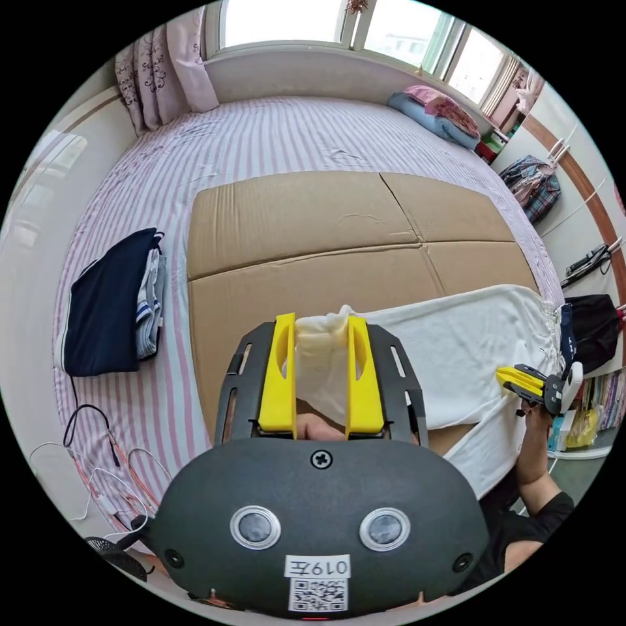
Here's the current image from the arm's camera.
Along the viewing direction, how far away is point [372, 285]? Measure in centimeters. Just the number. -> 32.2
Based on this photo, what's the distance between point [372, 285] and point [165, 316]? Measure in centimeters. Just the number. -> 39.3
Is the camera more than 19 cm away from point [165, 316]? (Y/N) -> Y
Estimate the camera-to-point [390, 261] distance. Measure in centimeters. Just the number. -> 34.0
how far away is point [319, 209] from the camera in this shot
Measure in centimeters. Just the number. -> 35.2
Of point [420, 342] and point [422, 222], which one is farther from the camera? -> point [422, 222]
